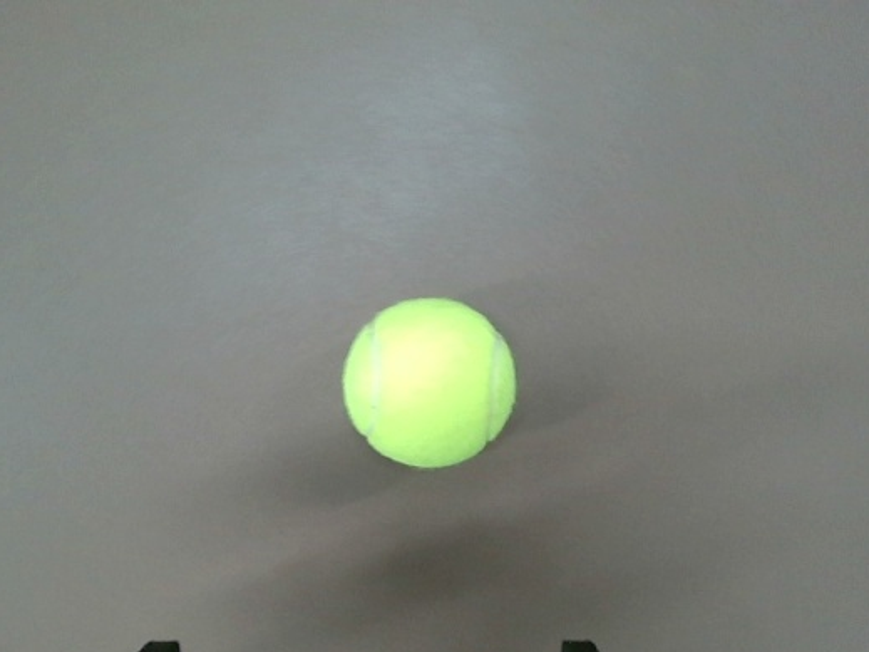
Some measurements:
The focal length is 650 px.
- Is the tennis ball at pixel column 429, row 377 small enough across to fit a 3.3 centimeters opening?
- no
- Give me the range from the camera to the tennis ball at pixel column 429, row 377. I need it in centimeters.
- Around 19.5 centimeters.
